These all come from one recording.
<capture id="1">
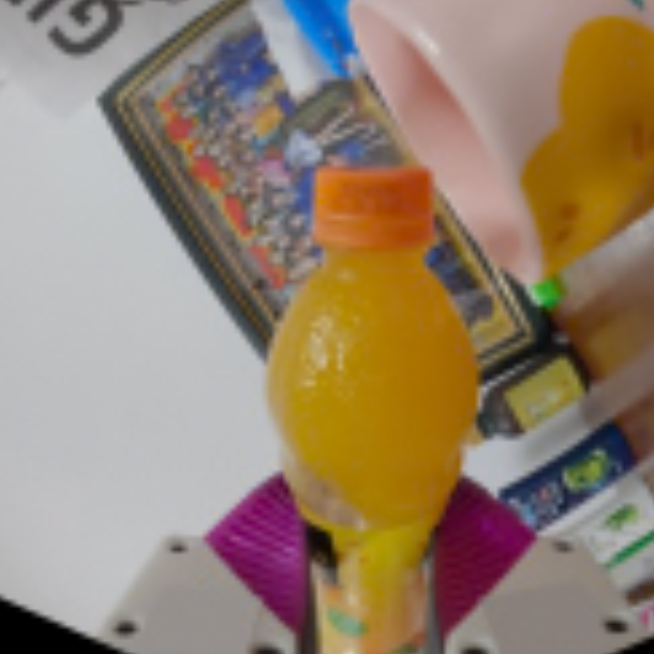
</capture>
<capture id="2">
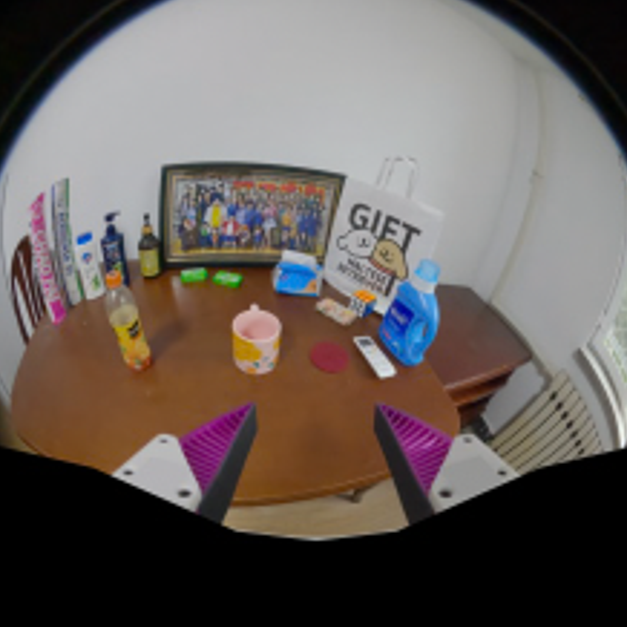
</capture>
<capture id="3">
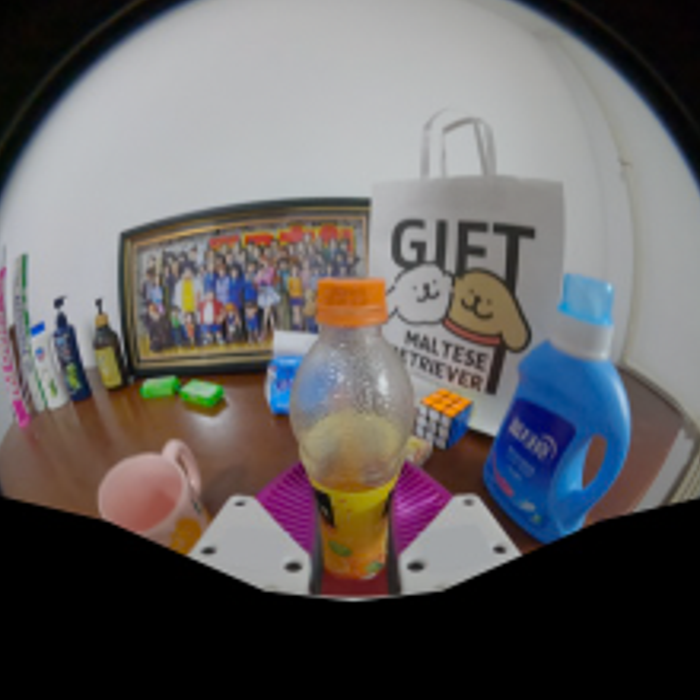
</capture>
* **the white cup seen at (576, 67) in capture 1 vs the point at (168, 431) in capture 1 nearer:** white cup seen at (576, 67) in capture 1
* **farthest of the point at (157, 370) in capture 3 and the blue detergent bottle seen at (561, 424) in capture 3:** point at (157, 370) in capture 3
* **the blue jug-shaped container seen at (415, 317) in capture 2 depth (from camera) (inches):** 21.2
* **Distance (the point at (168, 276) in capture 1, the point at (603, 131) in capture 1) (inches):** 26.6
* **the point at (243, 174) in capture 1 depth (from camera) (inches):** 22.3
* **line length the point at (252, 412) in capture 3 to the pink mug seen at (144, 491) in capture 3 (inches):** 10.1
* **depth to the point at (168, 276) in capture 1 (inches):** 26.8
